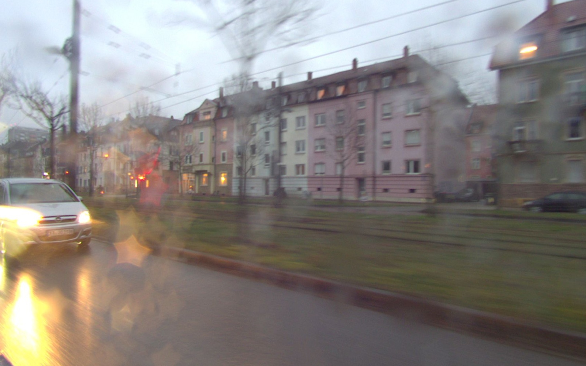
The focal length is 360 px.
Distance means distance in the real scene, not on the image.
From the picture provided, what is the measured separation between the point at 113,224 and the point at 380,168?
3256 cm

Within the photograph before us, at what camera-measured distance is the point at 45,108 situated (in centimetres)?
1517

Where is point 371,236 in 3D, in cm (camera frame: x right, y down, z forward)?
(206, 135, 967)

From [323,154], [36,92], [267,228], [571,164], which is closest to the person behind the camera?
[267,228]

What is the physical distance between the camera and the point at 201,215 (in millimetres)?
16646

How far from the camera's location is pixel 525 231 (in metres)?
10.7

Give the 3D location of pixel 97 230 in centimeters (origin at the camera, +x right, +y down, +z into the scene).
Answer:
(-574, 136, 1059)

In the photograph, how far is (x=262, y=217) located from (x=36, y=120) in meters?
11.0

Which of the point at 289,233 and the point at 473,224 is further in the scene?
the point at 473,224

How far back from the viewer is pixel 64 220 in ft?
27.5

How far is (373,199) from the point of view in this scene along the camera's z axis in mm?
40769

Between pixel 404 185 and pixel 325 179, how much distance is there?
9.97 m

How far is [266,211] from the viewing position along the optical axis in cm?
1982

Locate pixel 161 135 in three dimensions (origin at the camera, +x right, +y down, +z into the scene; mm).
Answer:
(-12252, -4304, 33530)

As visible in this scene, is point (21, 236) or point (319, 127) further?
point (319, 127)

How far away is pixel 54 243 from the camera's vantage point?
822cm

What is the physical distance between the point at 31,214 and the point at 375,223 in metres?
10.2

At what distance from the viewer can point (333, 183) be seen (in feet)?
146

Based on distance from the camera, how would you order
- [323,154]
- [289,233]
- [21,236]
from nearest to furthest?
1. [21,236]
2. [289,233]
3. [323,154]

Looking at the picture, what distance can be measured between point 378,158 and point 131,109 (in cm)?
2581

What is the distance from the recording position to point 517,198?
32244 millimetres

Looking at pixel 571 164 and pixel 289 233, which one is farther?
pixel 571 164

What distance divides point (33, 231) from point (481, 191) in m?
54.1
